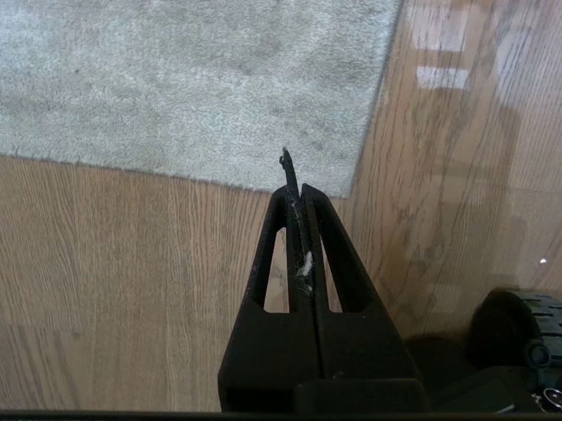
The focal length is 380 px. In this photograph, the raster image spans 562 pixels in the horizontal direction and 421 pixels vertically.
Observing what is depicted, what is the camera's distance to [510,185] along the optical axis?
485 millimetres

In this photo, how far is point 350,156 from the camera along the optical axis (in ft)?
1.49

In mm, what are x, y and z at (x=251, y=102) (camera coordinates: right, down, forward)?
(-34, -121, 427)

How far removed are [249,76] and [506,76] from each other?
289 millimetres

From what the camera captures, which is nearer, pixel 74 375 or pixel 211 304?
pixel 211 304

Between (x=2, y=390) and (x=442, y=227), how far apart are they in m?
0.79

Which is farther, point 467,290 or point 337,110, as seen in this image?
point 467,290

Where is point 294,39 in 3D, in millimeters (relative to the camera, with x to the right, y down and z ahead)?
(14, -182, 404)

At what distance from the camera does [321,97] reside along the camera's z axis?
42.4cm

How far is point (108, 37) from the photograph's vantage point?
40.4 cm

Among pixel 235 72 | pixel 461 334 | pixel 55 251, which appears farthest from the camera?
pixel 461 334

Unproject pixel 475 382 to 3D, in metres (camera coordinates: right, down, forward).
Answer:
(0.184, 0.164, 0.360)

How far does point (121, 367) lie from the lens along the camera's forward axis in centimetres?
61.3

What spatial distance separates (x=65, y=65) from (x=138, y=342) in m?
0.41

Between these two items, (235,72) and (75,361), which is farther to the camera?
(75,361)

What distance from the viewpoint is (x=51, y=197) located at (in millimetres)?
491

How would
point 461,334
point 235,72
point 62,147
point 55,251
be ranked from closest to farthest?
point 235,72 → point 62,147 → point 55,251 → point 461,334

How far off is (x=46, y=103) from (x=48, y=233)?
0.19 m

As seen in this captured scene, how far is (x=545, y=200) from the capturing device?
0.49m

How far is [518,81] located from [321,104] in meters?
0.23

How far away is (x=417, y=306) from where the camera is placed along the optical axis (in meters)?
0.56

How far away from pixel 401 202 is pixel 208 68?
11.38 inches

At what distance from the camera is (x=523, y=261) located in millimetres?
530
